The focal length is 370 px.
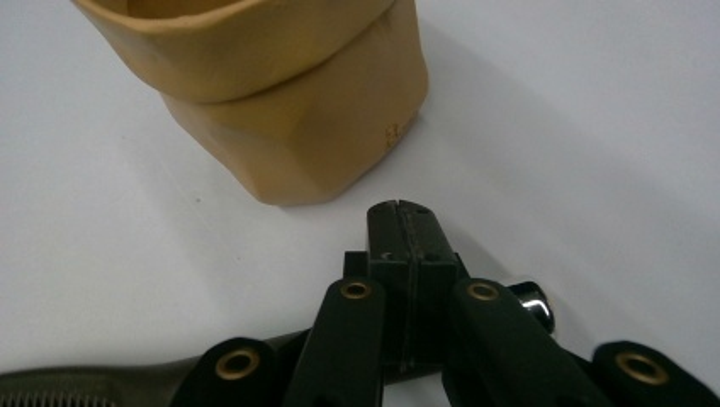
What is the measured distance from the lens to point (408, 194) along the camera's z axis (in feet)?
0.433

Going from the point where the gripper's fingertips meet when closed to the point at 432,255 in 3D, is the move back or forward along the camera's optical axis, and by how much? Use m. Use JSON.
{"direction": "back", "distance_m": 0.036}

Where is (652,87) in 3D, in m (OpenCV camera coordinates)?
(0.112, -0.044, 0.140)

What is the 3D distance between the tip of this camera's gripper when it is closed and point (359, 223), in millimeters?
19

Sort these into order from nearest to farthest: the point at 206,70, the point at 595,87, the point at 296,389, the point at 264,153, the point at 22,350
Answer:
the point at 296,389 < the point at 206,70 < the point at 264,153 < the point at 22,350 < the point at 595,87

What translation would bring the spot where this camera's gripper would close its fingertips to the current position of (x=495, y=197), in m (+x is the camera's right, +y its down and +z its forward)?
(0.038, -0.009, 0.015)

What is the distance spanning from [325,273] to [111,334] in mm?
73

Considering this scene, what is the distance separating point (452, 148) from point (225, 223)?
0.088 m

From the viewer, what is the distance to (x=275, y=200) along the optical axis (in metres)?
0.125

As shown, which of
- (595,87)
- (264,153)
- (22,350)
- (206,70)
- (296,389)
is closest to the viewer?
(296,389)

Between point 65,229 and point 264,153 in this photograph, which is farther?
point 65,229

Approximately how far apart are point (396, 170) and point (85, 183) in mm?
126

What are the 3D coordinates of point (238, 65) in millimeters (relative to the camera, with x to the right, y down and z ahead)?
(-24, -28, 74)

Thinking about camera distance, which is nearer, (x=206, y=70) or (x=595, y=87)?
(x=206, y=70)

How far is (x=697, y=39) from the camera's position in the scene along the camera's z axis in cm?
14.7

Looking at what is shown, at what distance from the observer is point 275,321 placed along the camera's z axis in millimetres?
117

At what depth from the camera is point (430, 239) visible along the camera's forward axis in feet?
0.268

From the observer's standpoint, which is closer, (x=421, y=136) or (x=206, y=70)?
(x=206, y=70)

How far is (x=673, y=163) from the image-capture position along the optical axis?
12.6 cm

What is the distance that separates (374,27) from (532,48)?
10.0 centimetres

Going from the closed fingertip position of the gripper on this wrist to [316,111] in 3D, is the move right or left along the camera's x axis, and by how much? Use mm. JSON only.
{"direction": "left", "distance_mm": 20}

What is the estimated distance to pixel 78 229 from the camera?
140 millimetres

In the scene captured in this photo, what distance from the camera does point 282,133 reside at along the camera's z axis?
9.3 cm

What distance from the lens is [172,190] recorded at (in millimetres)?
143

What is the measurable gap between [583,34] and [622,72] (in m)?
0.024

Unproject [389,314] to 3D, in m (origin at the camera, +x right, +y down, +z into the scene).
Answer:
(0.006, 0.023, 0.075)

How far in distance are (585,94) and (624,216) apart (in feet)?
0.171
